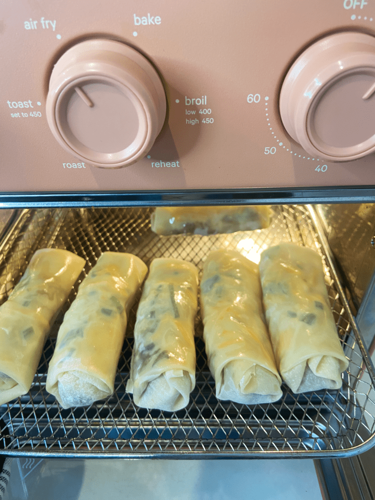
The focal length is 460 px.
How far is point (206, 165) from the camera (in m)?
0.197
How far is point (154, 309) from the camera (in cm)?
29.6
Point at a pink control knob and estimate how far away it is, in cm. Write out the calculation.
Location: (105, 103)
Edge pixels: (84, 41), (126, 165)
Apparent span = √((126 − 84)² + (165 − 41)²) = 131 px
Real span ≈ 4.8 cm
Depth = focal length × real span ÷ apparent span = 460 × 4.8 ÷ 131 = 16.9 cm
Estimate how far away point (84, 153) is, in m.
0.183
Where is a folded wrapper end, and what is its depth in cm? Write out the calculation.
Location: (247, 384)
Edge pixels: (216, 379), (281, 389)
Apparent span = √((281 − 216)² + (389 − 379)²) = 66 px
Real span ≈ 3.7 cm
Depth = focal length × real span ÷ apparent span = 460 × 3.7 ÷ 66 = 25.8 cm
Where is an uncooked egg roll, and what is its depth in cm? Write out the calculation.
Location: (95, 331)
Edge pixels: (67, 407), (122, 253)
Apparent span = √((122 − 67)² + (407 − 253)²) = 164 px
Real span ≈ 9.8 cm
Depth = focal length × real span ÷ apparent span = 460 × 9.8 ÷ 164 = 27.5 cm
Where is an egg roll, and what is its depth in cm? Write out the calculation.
Location: (236, 330)
Edge pixels: (220, 249), (251, 404)
Apparent span = √((251 − 220)² + (404 − 249)²) = 158 px
Real span ≈ 9.5 cm
Depth = focal length × real span ÷ apparent span = 460 × 9.5 ÷ 158 = 27.7 cm
